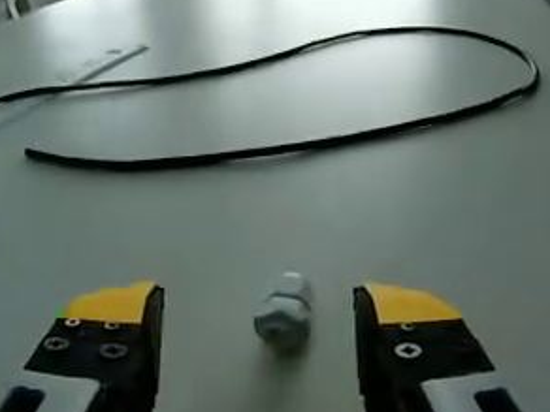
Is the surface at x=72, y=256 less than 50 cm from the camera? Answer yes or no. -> Yes
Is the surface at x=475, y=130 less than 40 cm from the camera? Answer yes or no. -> Yes
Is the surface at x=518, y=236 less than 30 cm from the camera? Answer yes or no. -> Yes
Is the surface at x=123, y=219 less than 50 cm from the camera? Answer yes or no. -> Yes
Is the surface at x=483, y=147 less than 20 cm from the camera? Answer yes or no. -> No
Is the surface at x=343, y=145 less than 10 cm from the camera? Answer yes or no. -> No
